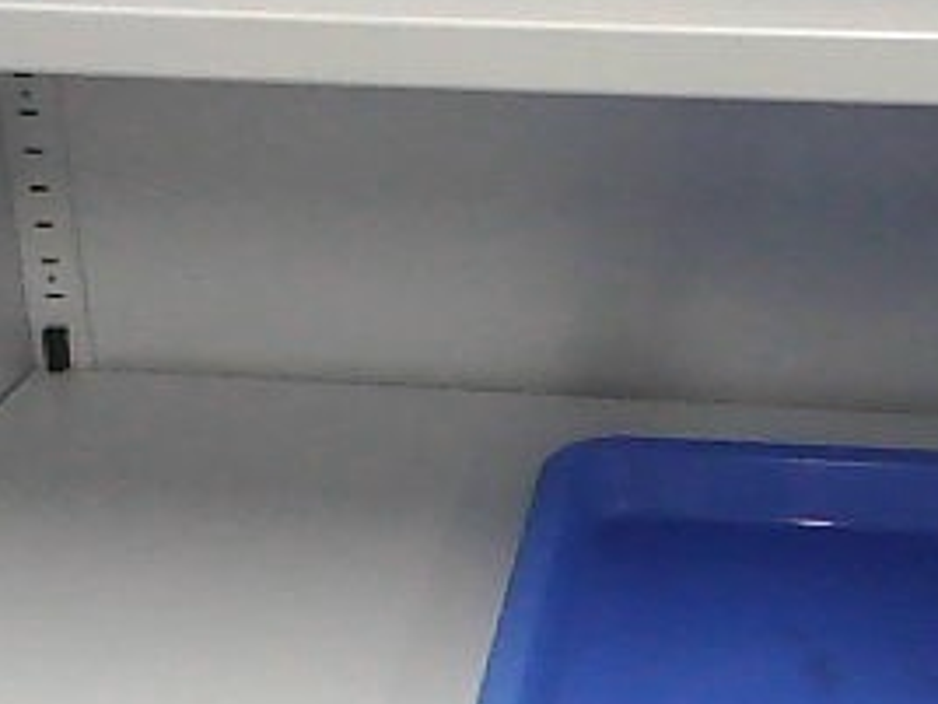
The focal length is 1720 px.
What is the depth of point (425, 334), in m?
0.916
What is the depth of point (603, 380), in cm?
91.4
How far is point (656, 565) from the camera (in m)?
0.741
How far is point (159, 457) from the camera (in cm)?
83.6
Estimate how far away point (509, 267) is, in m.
0.897
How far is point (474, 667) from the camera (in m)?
0.684
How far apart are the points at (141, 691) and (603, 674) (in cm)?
17.9
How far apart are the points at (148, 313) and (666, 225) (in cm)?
28.3
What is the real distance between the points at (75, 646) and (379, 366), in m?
0.280
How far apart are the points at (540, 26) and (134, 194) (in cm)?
47.8
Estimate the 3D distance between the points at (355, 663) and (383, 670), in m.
0.013
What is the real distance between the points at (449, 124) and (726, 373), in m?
0.192
